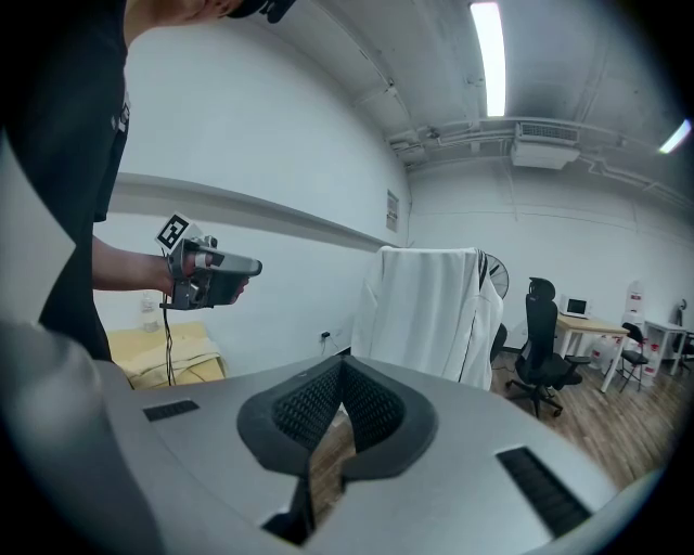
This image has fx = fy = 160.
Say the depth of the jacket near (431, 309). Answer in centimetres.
35.8cm

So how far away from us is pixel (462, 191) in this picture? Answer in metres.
2.217m

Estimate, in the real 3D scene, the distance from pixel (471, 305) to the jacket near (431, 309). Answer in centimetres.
9.4cm

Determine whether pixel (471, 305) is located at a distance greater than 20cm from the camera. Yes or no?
yes

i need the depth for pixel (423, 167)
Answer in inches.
99.4in

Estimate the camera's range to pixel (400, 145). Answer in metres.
2.099m

